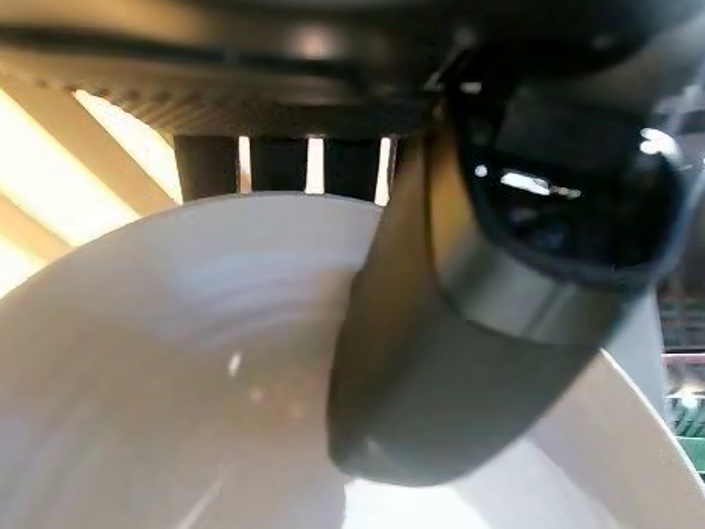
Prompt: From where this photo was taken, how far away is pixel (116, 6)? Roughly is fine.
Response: 2 in

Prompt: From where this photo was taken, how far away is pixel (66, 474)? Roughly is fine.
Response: 3 in

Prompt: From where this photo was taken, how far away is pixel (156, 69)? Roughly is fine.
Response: 2 in

